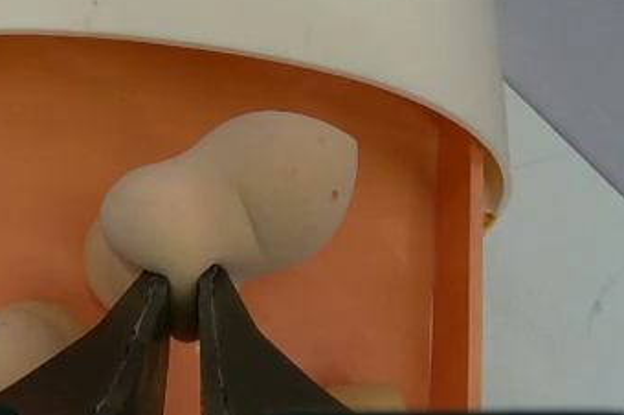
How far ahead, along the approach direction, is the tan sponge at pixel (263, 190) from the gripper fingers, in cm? 1.2cm in the pointing direction.
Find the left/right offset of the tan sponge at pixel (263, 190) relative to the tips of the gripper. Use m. For the tan sponge at pixel (263, 190): 0.016m to the right.
